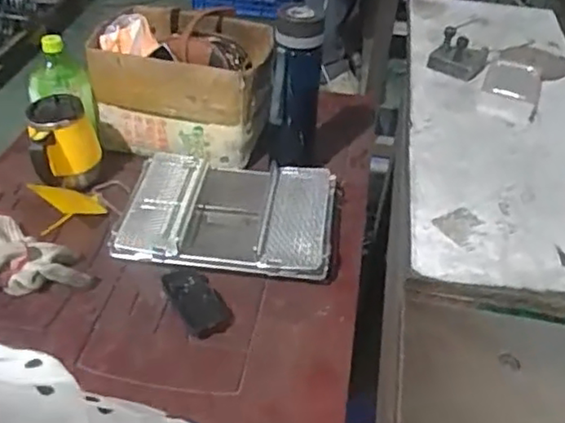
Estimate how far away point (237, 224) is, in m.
0.945
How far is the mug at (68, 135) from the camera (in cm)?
100.7
